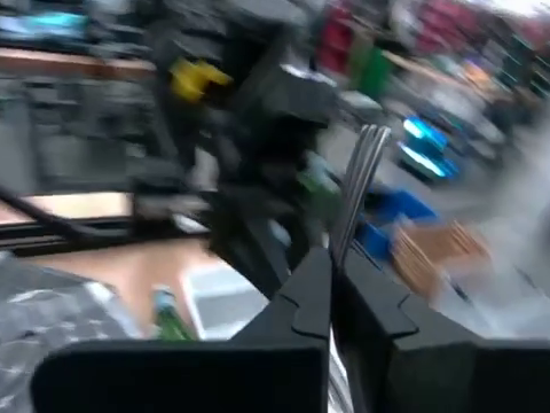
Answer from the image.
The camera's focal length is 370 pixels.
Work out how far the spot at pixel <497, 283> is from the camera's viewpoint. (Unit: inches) 70 in.
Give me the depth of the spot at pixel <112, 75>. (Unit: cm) Depth: 170 cm.
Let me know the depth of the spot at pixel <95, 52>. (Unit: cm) Around 172 cm.
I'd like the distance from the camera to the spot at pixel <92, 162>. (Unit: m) 2.30 m from the camera.
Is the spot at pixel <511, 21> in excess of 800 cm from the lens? no
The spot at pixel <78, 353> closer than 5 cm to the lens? yes
